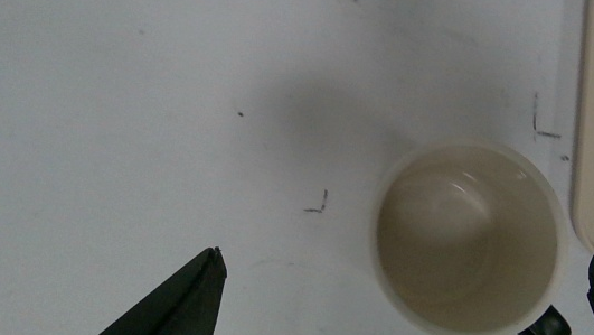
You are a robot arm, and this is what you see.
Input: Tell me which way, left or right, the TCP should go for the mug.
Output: right
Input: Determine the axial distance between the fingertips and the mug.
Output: 0.146 meters
